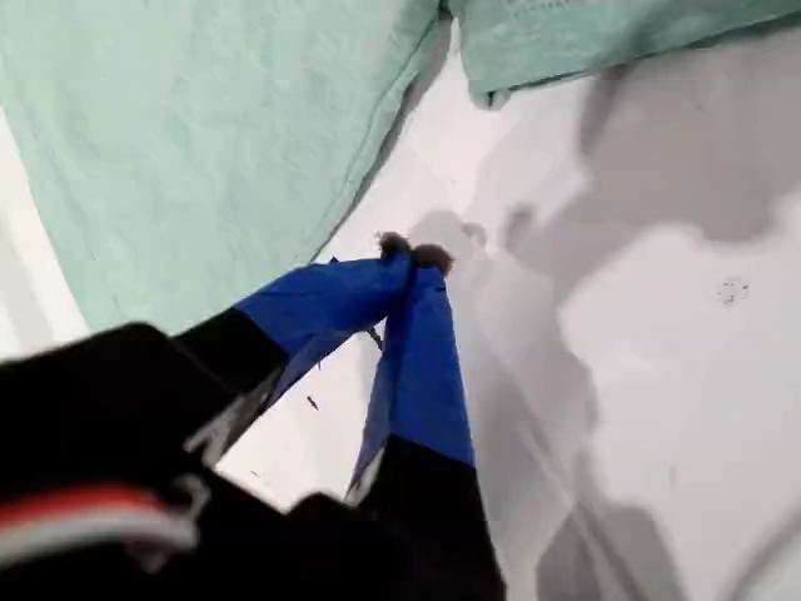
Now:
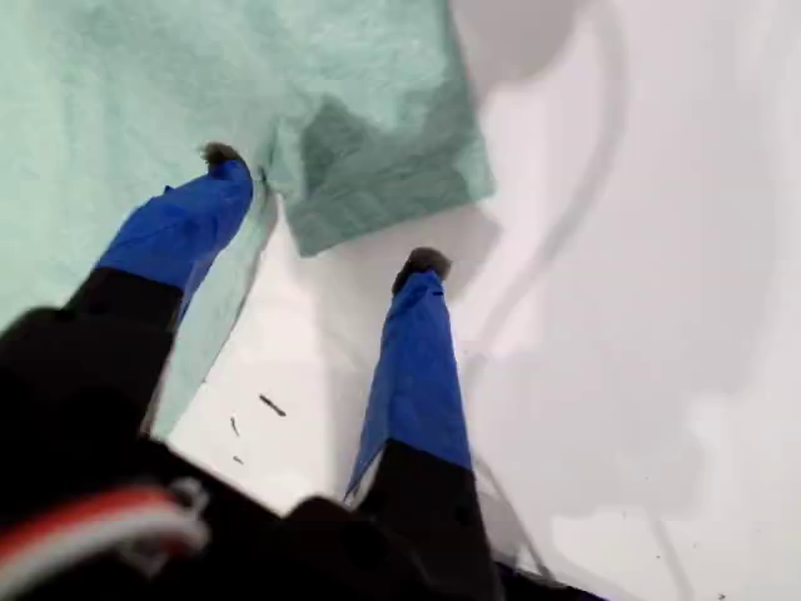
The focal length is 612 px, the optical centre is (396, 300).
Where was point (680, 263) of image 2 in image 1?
out of view
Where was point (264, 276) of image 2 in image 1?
[407, 184]
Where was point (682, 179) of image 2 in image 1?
out of view
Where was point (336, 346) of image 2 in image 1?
[479, 308]
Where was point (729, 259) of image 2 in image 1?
out of view
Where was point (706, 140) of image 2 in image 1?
out of view
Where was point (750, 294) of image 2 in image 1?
out of view
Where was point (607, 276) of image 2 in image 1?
out of view
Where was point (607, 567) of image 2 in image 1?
out of view
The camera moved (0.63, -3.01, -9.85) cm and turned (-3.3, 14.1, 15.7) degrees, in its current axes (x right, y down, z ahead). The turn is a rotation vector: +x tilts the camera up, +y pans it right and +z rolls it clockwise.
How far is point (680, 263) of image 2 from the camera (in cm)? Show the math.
In image 1: out of view, so can't triangulate
Estimated depth ≈ 23.0 cm
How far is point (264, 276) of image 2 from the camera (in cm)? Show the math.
In image 1: (407, 184)
Lens distortion: small
Corrected for the turn = (407, 184) rotated by (3.3, -14.1, -15.7) degrees = (216, 165)
Shift in y = 165 - 276 = -111 px
Pixels from centre = 165 - 300 = -135 px
Depth = (focal length × move down - pixels from centre × move ahead) / shift = (612 × (-3.01) - (-135) × (-9.85)) / (-111) = (-1842.12 - 1329.75) / (-111) = -3171.87 / (-111) = 28.6 cm
